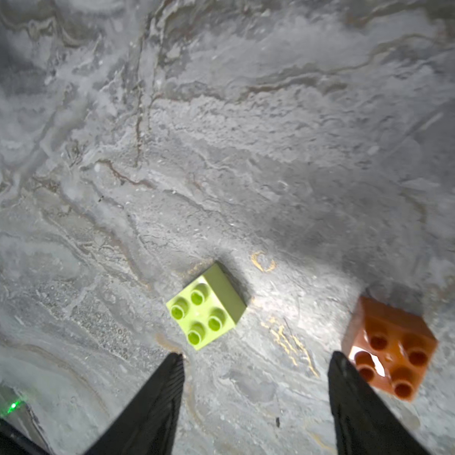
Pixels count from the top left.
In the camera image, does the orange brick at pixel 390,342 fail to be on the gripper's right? no
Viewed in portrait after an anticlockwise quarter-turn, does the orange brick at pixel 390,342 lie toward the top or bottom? top
